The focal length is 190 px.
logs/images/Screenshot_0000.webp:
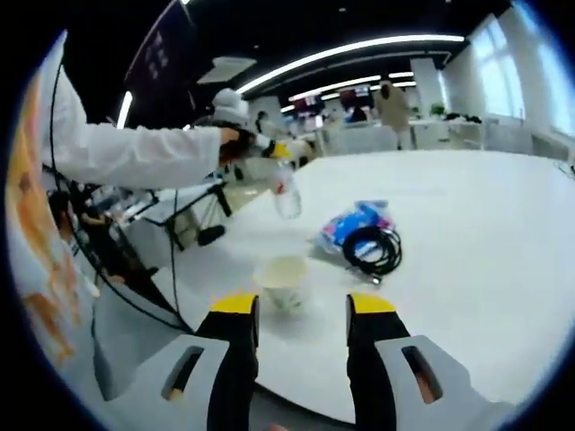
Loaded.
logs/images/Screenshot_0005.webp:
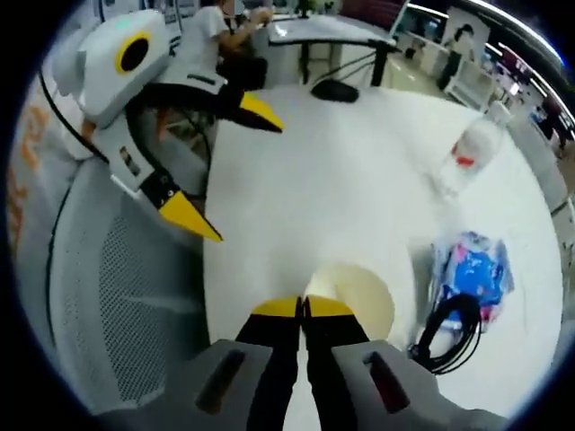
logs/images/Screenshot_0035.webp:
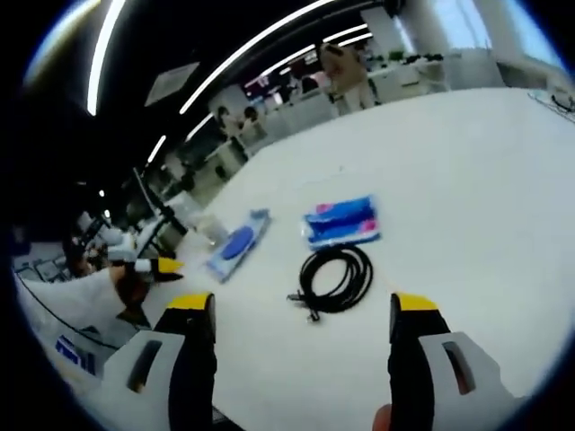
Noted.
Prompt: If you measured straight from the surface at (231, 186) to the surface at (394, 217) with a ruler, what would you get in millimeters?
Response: 840

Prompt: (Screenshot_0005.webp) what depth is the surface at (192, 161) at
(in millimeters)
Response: 243

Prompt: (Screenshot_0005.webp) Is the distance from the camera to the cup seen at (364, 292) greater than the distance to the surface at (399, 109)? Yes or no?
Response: no

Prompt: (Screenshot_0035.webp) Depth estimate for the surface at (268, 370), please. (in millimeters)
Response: 191

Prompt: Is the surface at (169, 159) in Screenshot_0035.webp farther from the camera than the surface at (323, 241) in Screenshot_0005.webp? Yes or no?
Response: yes

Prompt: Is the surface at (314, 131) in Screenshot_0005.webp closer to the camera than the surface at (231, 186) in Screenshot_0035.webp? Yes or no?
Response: yes

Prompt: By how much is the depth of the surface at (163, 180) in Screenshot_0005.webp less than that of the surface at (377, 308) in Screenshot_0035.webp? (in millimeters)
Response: 88

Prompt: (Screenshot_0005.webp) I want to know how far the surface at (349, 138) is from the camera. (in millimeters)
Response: 294

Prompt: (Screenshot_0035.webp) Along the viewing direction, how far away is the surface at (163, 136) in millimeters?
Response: 3940

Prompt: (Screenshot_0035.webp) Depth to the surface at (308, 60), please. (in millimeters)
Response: 2555

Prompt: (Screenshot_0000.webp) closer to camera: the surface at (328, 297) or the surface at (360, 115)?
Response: surface at (328, 297)

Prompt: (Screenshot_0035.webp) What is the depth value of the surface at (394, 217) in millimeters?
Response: 292

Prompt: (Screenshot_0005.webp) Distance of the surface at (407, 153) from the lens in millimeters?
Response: 283

